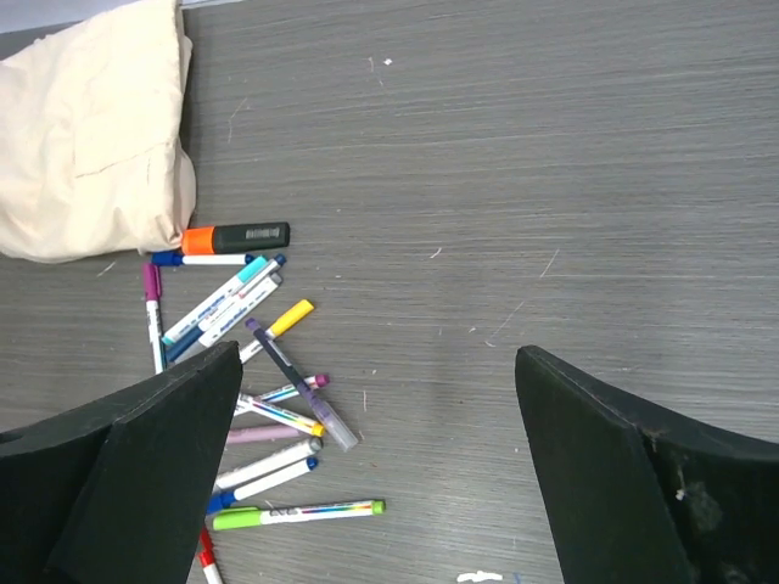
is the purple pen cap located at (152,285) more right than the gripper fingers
nope
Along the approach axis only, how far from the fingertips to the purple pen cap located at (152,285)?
22.3 centimetres
